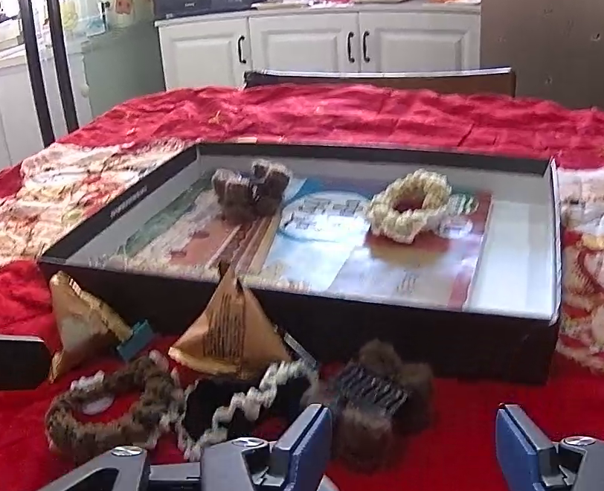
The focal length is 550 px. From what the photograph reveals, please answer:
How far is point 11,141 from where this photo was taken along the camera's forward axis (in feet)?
8.548

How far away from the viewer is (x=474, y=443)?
8.63 inches

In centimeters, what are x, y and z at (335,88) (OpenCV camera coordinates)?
(4.1, -21.5, 74.0)

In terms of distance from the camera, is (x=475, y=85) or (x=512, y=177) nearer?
(x=512, y=177)

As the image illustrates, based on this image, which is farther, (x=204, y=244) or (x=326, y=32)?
(x=326, y=32)

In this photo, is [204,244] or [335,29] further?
[335,29]

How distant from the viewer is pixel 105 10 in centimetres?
212.1

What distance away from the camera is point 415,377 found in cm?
22.7

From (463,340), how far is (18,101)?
2.776 metres

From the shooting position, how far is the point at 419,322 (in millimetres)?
247

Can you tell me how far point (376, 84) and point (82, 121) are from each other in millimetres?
1615

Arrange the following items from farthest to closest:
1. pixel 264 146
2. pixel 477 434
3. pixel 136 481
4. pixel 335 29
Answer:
pixel 335 29 > pixel 264 146 > pixel 477 434 > pixel 136 481

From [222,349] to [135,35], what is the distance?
2343 millimetres

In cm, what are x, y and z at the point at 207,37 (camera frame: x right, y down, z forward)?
(-40.4, -82.4, 209.6)

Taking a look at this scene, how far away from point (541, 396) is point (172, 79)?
2279 mm

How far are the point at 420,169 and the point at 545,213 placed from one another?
0.353 ft

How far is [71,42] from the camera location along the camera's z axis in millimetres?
1926

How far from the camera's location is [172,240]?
0.409 meters

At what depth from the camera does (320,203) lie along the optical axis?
43.3 centimetres

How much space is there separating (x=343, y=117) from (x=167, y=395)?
44.7 centimetres

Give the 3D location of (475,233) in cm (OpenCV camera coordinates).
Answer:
(11.8, -0.9, 36.6)

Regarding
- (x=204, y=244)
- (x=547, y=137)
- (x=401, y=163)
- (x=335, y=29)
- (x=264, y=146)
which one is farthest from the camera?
(x=335, y=29)

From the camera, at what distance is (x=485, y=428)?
22.5 centimetres
